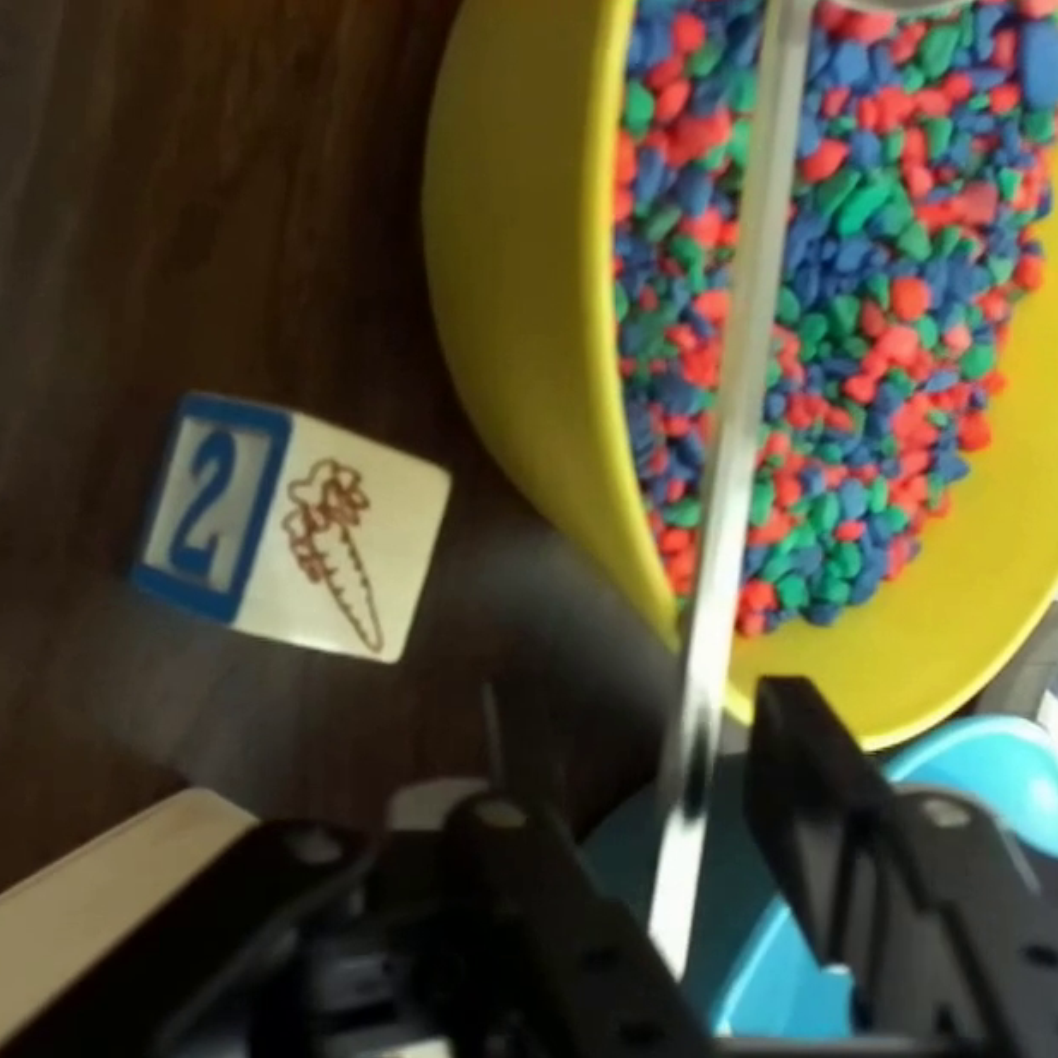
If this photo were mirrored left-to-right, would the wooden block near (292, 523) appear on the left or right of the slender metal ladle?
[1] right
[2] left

1

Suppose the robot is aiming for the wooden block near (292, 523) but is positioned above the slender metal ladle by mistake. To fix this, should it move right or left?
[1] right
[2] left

2

